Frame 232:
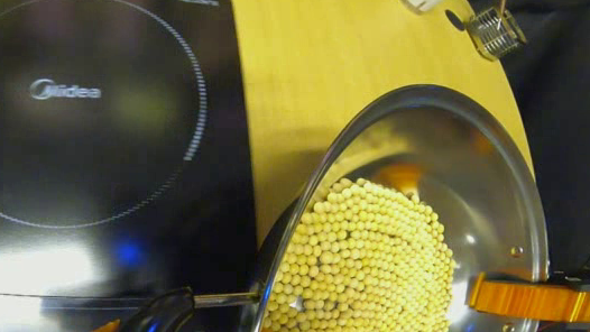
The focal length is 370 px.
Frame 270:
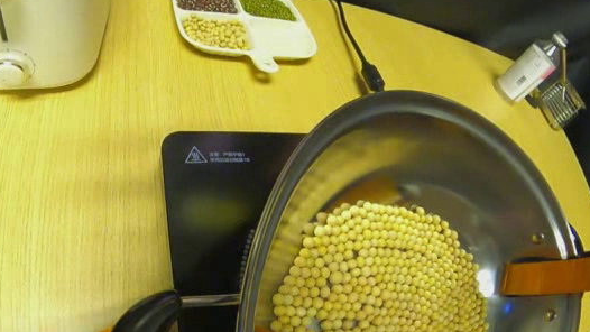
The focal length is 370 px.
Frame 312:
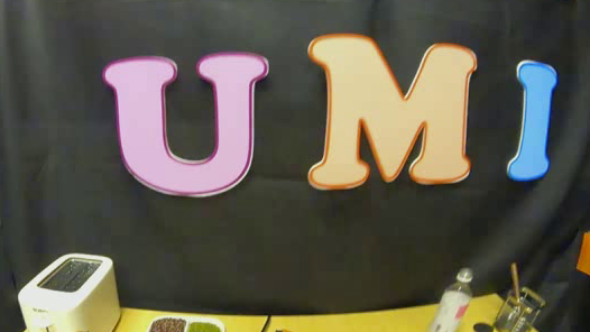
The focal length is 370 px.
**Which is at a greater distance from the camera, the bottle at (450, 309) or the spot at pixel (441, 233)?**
the spot at pixel (441, 233)

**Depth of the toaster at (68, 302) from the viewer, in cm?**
42.5 centimeters

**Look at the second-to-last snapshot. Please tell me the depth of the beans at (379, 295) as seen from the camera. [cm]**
19.4 centimeters

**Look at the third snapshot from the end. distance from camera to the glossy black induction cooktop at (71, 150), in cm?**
19.7 centimeters

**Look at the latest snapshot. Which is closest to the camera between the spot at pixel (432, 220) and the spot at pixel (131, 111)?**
the spot at pixel (131, 111)

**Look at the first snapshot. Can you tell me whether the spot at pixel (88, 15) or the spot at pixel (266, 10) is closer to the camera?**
the spot at pixel (88, 15)

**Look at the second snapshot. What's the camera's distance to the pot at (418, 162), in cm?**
21.9 centimeters

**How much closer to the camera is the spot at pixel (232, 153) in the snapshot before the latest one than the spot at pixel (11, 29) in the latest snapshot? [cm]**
31.2 centimeters

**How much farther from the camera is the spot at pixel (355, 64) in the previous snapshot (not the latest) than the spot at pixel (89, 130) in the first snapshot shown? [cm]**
21.5 centimeters

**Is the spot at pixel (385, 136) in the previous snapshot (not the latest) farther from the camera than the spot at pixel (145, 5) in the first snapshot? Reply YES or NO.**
NO

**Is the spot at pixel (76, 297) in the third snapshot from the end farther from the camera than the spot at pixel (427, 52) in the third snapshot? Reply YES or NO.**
NO

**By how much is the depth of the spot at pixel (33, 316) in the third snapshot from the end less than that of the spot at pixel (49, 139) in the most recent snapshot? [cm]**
43.2 centimeters

